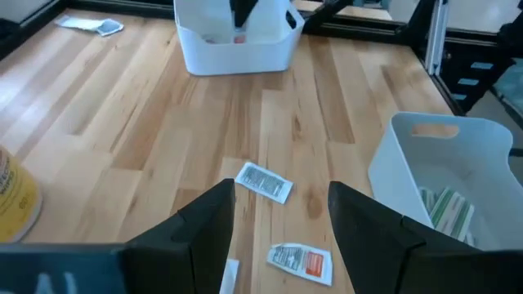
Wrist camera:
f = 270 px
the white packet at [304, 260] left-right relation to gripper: Right
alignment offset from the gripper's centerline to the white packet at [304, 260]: Right by 29 millimeters, then down by 133 millimeters
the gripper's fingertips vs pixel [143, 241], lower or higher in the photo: Higher
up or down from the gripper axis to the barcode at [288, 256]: Down
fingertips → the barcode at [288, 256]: 170 millimeters
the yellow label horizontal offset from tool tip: Left by 228 millimeters
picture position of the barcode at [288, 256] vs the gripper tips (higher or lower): Lower
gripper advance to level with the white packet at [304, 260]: 107 millimeters
